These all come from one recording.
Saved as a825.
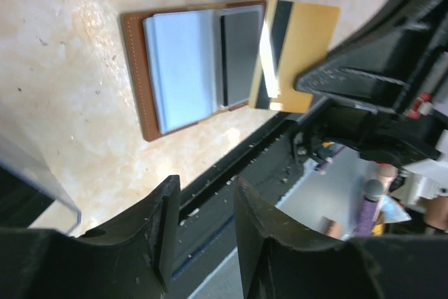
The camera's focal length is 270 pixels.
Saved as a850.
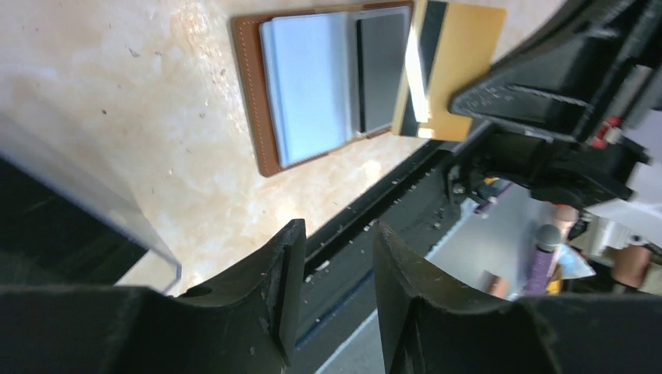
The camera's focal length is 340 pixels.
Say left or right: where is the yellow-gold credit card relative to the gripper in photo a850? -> right
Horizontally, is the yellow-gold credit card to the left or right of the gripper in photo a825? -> right
